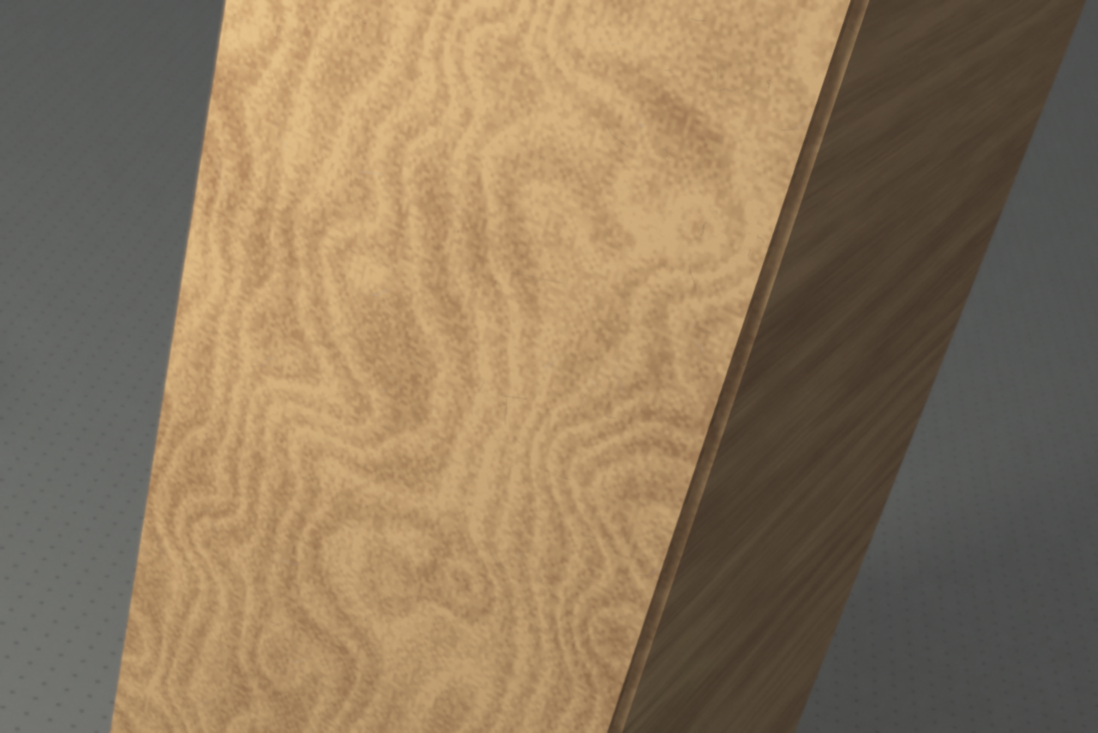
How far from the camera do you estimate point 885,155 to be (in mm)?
533

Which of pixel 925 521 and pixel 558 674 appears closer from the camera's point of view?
pixel 558 674

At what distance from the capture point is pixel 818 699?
108.4 centimetres

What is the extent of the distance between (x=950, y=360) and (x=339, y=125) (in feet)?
3.47

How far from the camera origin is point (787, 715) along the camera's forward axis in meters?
0.83

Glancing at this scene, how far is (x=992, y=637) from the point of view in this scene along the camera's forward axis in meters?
1.18

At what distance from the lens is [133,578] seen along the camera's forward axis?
1.03m

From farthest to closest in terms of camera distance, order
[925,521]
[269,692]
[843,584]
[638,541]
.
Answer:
[925,521] → [843,584] → [269,692] → [638,541]

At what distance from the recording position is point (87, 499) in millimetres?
1082

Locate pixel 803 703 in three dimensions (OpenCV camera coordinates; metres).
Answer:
(0.119, 0.158, 0.862)

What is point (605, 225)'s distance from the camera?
0.50m

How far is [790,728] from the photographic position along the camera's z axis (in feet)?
2.83

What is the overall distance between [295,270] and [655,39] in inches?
5.78

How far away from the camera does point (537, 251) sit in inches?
20.36

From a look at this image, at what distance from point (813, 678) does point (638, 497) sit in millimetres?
358

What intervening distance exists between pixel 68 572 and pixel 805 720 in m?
0.43

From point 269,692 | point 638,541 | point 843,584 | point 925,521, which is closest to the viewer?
point 638,541

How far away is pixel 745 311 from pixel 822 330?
0.08 meters

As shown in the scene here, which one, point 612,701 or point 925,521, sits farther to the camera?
point 925,521

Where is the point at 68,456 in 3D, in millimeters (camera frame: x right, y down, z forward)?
(-291, 54, 1114)

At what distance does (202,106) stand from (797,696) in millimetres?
944

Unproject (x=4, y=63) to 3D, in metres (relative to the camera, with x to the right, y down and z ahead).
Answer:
(-0.466, -0.260, 1.578)
